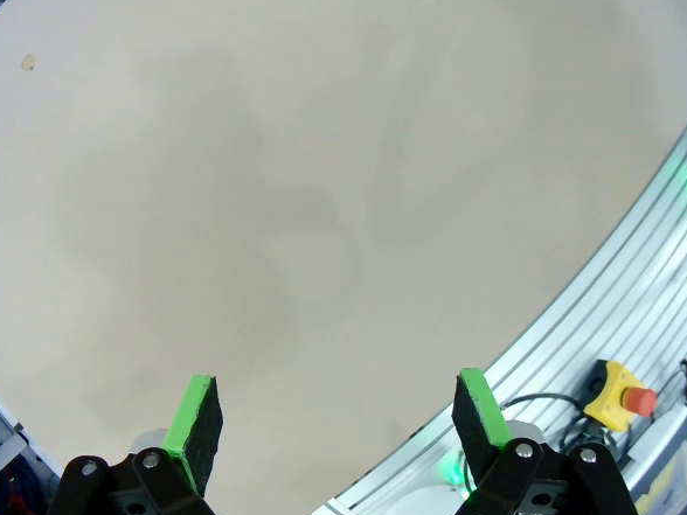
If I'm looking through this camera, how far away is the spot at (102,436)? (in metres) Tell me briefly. From where the picture was taken, the spot at (102,436) is about 0.320 m away.
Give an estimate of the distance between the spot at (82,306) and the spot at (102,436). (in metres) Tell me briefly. Measured in 3D, the distance from the spot at (82,306) to the spot at (102,436) is 0.122 m.
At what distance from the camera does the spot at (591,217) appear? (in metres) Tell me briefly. In camera coordinates, the spot at (591,217) has a depth of 0.353 m.
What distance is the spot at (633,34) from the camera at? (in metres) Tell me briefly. Looking through the camera, the spot at (633,34) is about 0.347 m away.
